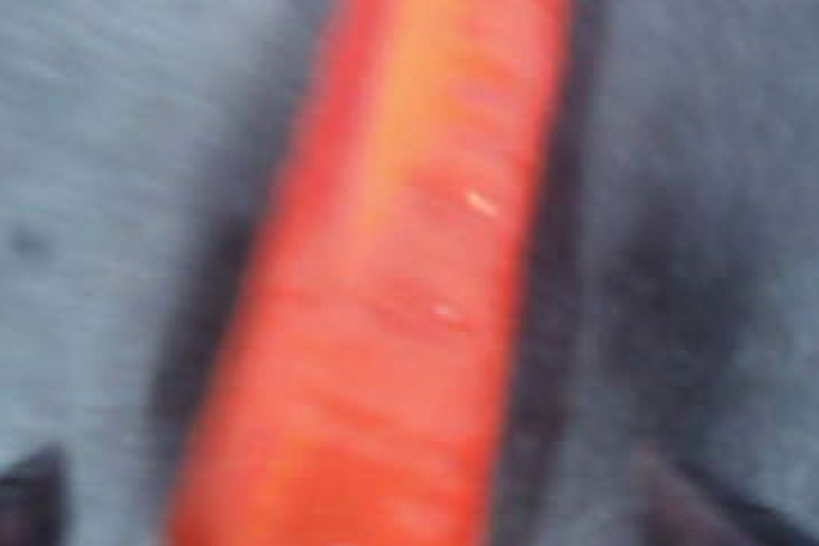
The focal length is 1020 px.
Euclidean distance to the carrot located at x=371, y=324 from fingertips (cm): 2.6
